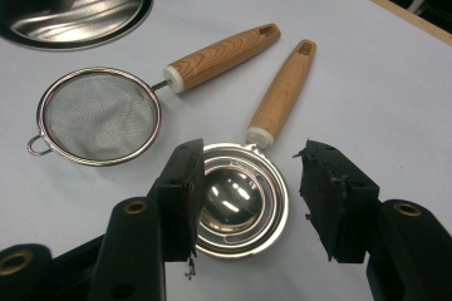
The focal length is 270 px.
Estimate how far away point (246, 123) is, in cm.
20.6
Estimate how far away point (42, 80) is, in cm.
20.8
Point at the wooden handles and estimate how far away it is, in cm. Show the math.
Location: (222, 55)
Opposite edges: (217, 41), (229, 69)
Span in pixels = sqrt((229 - 217)**2 + (69 - 41)**2) = 30 px
Real span ~ 2.3 cm
Depth = focal length * real span / span in pixels = 270 * 2.3 / 30 = 20.7 cm
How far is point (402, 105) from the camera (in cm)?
23.1
